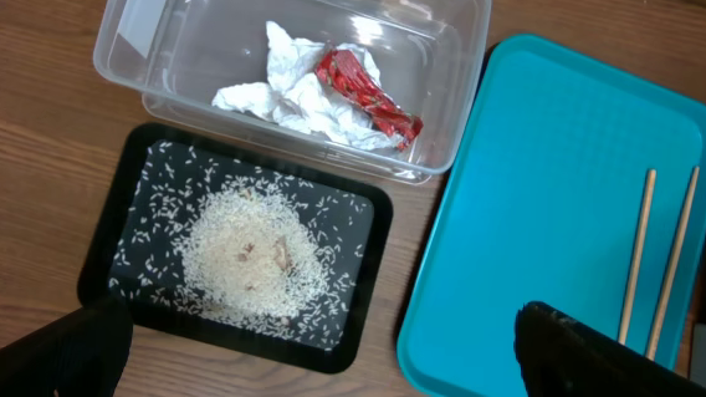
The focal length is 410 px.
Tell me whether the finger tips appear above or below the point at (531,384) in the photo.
above

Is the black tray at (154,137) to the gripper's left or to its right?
left

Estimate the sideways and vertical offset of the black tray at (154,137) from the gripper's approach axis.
left: 17.9 cm; down: 7.9 cm

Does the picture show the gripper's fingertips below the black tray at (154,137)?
yes

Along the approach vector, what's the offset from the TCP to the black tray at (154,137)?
about 32.5 cm

